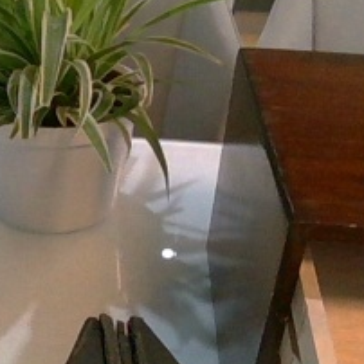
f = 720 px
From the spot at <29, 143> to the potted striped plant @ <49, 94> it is 115 millimeters.
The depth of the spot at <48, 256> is 688 millimeters.
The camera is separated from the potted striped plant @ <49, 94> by 534 millimeters.
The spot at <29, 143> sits 638 millimeters from the camera.
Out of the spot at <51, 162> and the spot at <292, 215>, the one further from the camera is the spot at <51, 162>.
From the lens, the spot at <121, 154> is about 684 millimeters away.
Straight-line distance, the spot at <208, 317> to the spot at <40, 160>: 205 millimeters.
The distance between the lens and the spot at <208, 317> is 645 millimeters.
